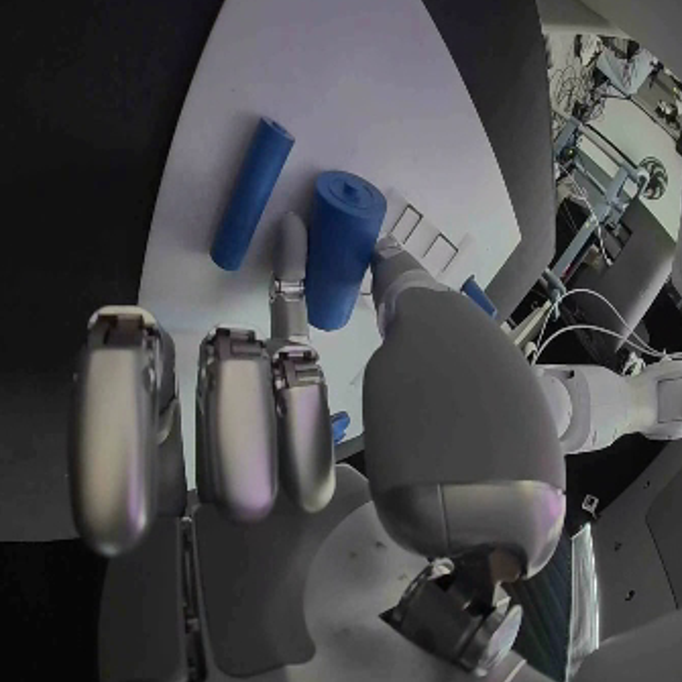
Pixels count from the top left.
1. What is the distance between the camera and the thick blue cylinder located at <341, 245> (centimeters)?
11.4 cm
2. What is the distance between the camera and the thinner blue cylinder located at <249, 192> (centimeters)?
9.7 cm
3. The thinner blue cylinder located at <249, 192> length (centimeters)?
5.1 cm
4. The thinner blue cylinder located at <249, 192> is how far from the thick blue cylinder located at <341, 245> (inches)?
1.6 in
